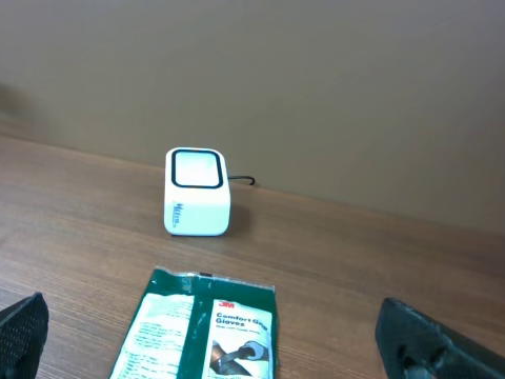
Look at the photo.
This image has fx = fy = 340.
Which way and how far, on each of its three axes, should the hand travel to reach the package at (202, 330) in centimeters?
=> left by 1 cm / down by 17 cm / forward by 16 cm
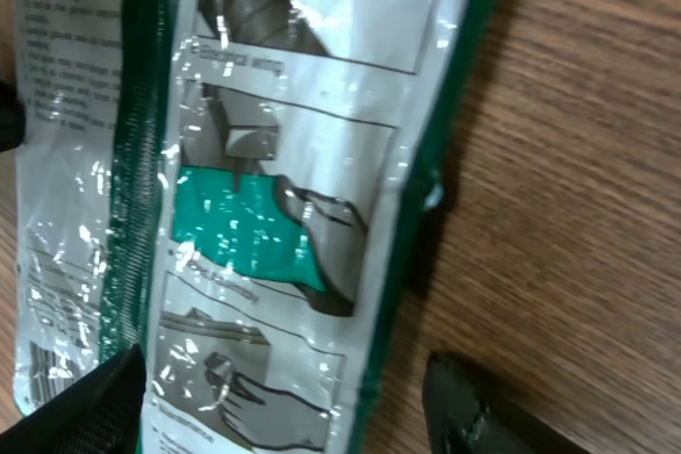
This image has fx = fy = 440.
Which way and how far, on each of its three axes, should the hand travel to reach the package at (229, 177) in centimeters?
=> left by 1 cm / up by 4 cm / forward by 2 cm
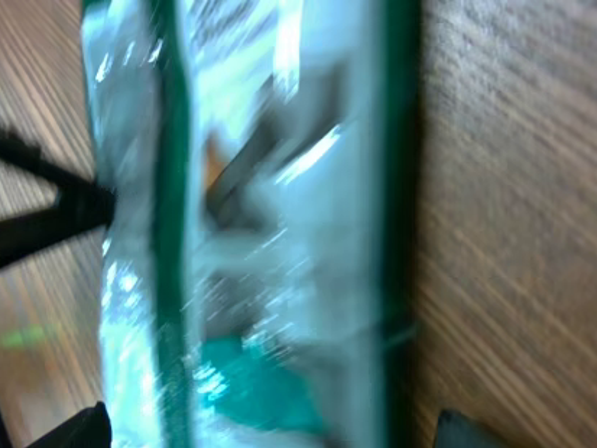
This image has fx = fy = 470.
Which way and how far, on each of its three axes, should the hand travel to reach the package at (249, 96) in centimeters?
=> left by 1 cm / up by 6 cm / forward by 5 cm
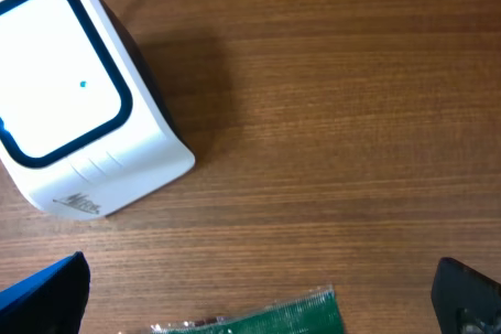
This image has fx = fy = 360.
Which way and how far, on each of its three axes, should the hand travel to reach the package at (302, 320) in centimeters?
=> right by 2 cm / down by 12 cm / forward by 8 cm
